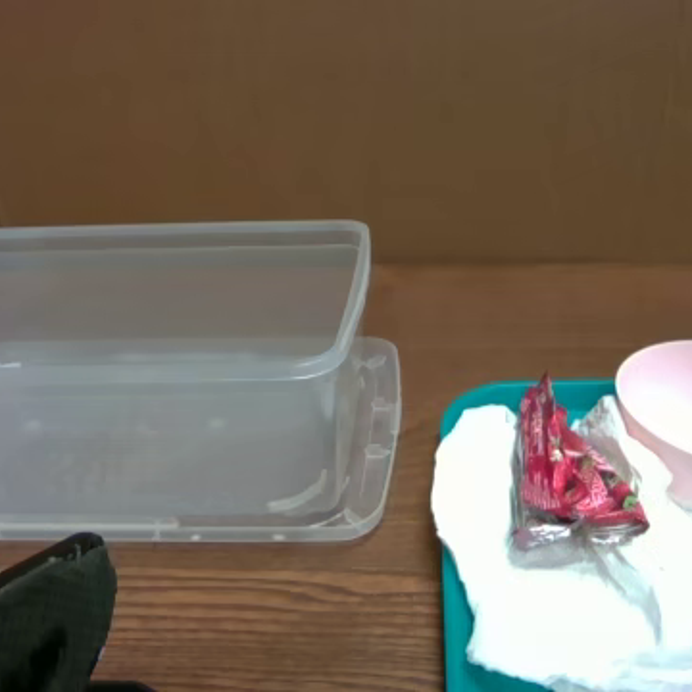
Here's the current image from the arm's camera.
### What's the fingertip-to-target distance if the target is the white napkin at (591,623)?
192 mm

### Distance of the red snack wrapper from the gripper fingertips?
221 mm

